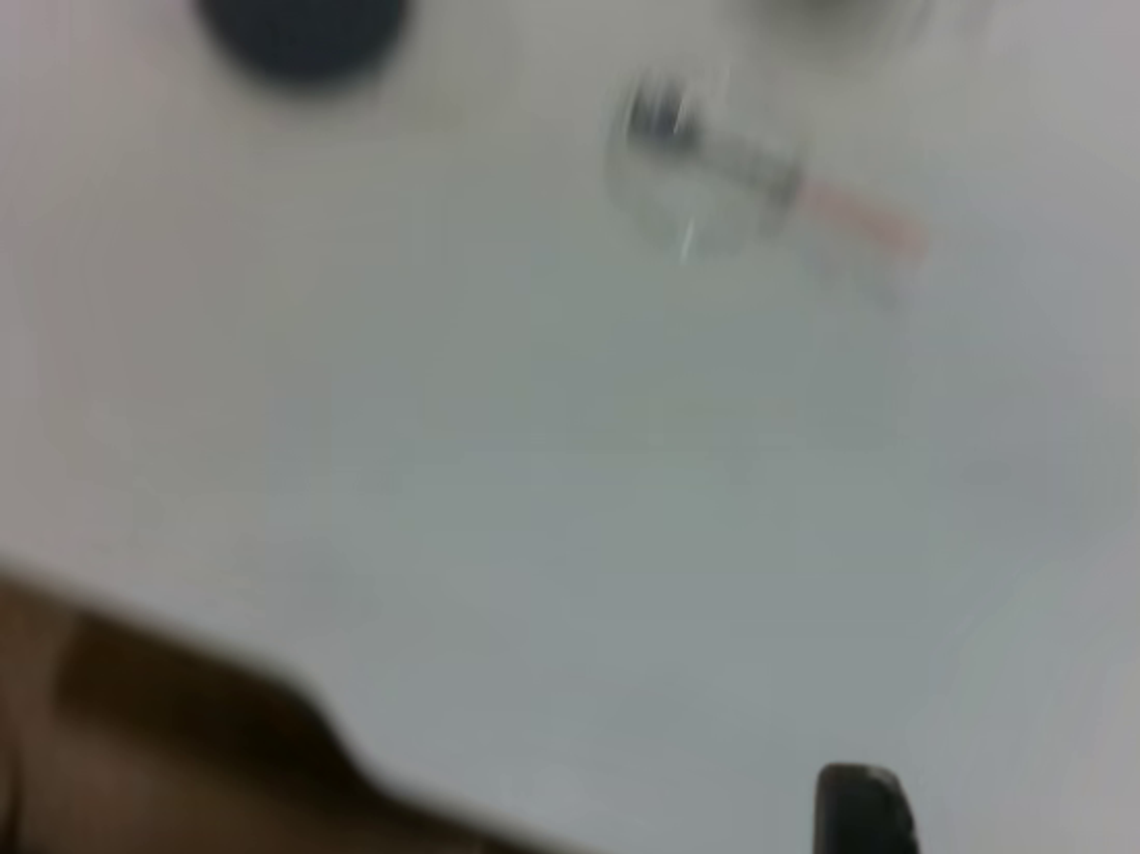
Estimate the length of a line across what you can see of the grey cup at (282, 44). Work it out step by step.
Physical size ≈ 7.3 cm
Edge pixels: (218, 44), (394, 44)
Apparent size = 394 - 218 = 176 px
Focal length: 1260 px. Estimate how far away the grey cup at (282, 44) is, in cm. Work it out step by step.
Depth = focal length · physical size / apparent size = 1260 · 7.3 / 176 = 52.3 cm
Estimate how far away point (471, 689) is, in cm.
48.4
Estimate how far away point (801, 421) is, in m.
0.52
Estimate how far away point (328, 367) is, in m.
0.51
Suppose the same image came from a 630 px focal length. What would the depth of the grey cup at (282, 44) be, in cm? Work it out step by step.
Depth = focal length · physical size / apparent size = 630 · 7.3 / 176 = 26.1 cm
